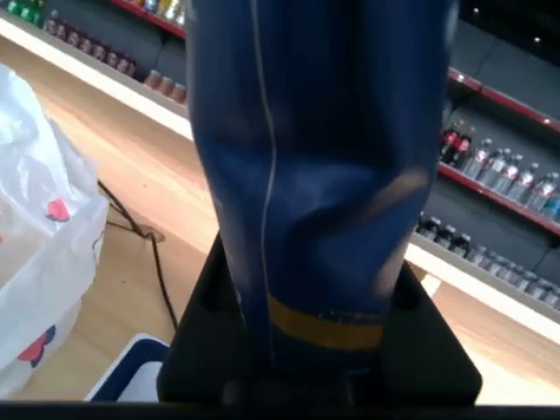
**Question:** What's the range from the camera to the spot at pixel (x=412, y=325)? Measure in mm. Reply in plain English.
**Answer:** Looks like 76 mm.

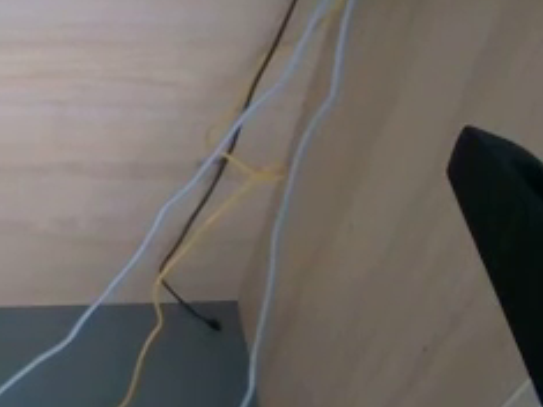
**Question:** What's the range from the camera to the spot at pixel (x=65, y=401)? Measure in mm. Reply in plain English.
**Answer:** Looks like 1056 mm.

